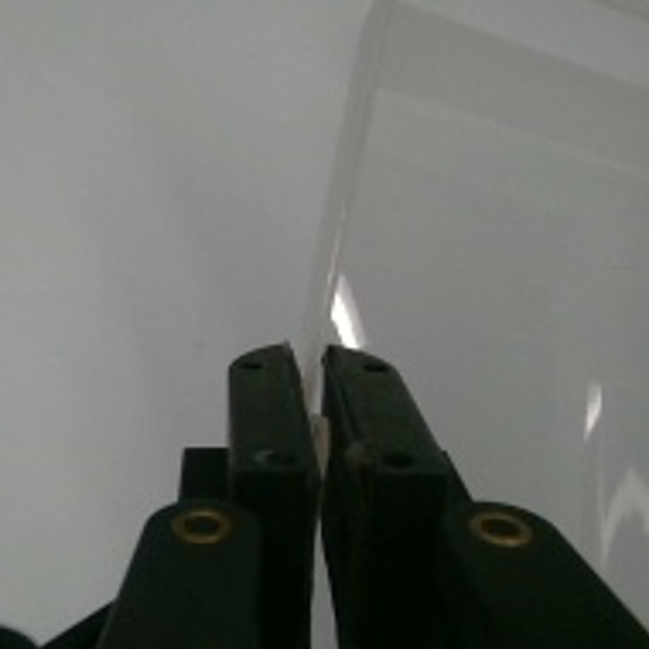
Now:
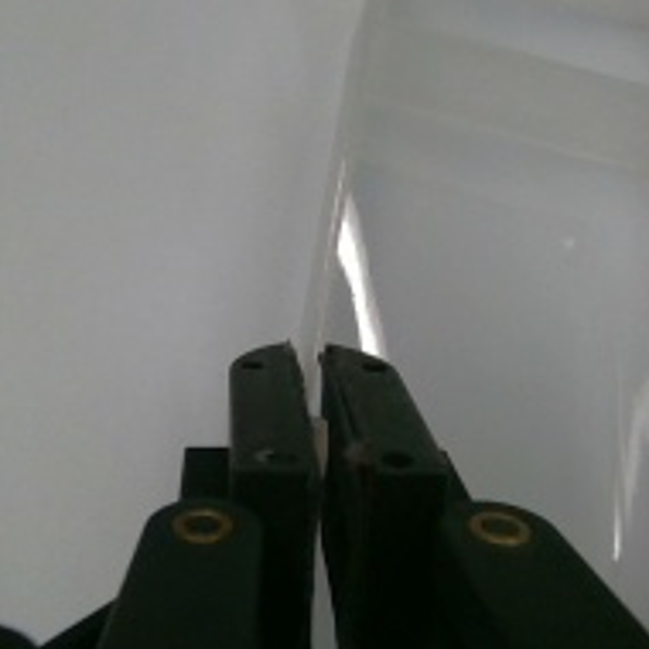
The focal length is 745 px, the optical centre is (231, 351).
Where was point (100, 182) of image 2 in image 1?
out of view
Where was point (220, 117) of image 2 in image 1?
out of view
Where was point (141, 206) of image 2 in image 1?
out of view
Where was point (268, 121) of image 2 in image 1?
out of view
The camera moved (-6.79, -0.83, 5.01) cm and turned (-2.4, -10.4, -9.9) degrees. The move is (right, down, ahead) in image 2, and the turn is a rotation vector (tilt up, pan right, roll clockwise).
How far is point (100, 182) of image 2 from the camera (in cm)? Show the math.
Match in image 1: out of view, so can't triangulate
Depth by eye: about 15.2 cm
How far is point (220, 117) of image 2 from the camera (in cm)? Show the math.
Match in image 1: out of view, so can't triangulate
Depth by eye: about 15.8 cm
